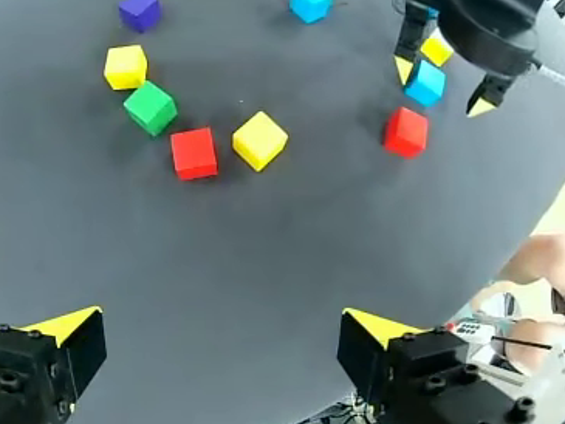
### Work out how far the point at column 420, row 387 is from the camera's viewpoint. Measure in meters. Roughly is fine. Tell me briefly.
Along the camera's viewing axis, the point at column 420, row 387 is 0.07 m out.

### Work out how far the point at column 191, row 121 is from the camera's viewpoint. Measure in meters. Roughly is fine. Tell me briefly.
Along the camera's viewing axis, the point at column 191, row 121 is 0.26 m out.

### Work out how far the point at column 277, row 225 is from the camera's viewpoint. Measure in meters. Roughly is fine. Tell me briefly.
Along the camera's viewing axis, the point at column 277, row 225 is 0.26 m out.

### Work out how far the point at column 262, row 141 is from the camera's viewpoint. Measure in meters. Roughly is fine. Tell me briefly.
Along the camera's viewing axis, the point at column 262, row 141 is 0.24 m out.

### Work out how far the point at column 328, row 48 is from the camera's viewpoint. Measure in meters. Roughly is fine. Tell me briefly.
Along the camera's viewing axis, the point at column 328, row 48 is 0.30 m out.

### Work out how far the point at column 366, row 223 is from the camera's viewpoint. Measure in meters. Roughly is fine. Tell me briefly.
Along the camera's viewing axis, the point at column 366, row 223 is 0.27 m out.

